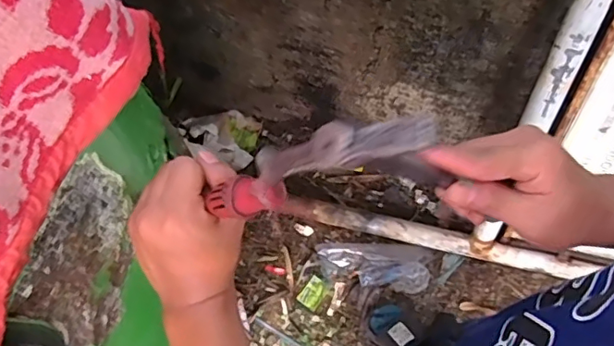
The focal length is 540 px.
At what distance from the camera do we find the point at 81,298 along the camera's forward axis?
0.454 m

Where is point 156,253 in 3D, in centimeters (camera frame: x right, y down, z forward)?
(-10.1, 5.4, 36.3)

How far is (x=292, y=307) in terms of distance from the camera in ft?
4.620

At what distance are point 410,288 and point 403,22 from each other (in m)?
0.670

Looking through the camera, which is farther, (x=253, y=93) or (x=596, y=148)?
(x=253, y=93)

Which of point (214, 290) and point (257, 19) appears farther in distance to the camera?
point (257, 19)

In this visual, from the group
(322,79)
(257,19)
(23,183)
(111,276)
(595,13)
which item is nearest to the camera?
(23,183)

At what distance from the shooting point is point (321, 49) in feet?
4.236

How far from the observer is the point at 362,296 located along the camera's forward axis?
4.564 feet

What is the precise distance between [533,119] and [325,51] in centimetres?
50.8

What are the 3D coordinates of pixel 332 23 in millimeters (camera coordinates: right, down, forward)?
(57, -336, 1209)

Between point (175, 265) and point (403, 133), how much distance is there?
0.197m

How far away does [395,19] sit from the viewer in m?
1.145

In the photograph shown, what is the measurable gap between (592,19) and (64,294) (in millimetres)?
858

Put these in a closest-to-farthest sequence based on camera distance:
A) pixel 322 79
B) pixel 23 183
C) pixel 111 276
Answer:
pixel 23 183
pixel 111 276
pixel 322 79

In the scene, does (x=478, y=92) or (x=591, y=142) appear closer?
(x=591, y=142)

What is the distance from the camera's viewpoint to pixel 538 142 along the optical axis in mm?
336

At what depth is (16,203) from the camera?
0.365 m

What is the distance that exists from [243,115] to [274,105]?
10.8 centimetres

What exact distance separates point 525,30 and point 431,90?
27.3 cm

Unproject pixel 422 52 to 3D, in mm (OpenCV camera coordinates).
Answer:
(257, -270, 1202)

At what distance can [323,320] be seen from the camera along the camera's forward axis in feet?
4.567

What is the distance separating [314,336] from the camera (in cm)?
138.0
